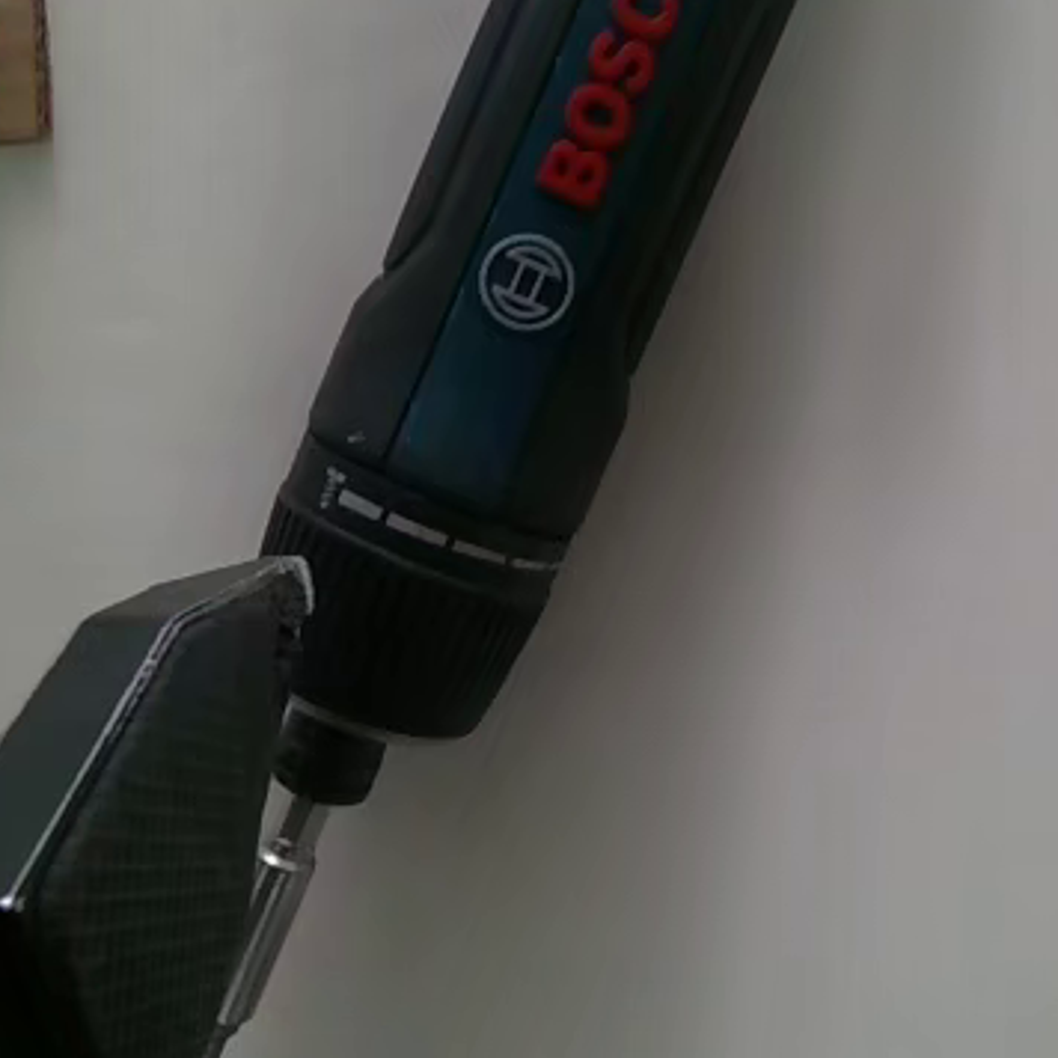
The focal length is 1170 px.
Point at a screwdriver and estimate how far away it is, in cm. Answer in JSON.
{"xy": [476, 390], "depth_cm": 14.6}
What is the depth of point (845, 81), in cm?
16.8
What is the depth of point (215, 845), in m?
0.081
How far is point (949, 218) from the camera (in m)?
0.169
